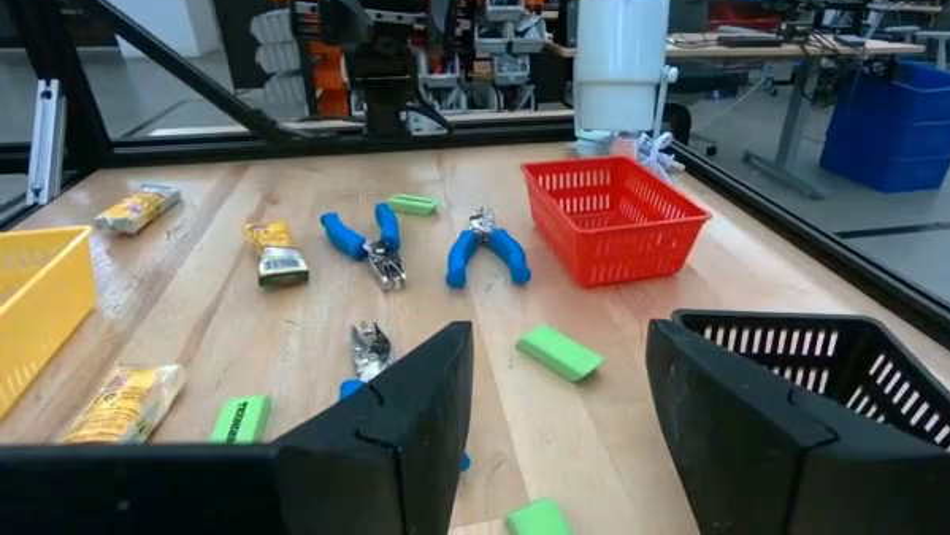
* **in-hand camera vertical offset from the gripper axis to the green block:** Down 4.6 in.
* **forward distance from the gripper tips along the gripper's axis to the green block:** 7.3 in.
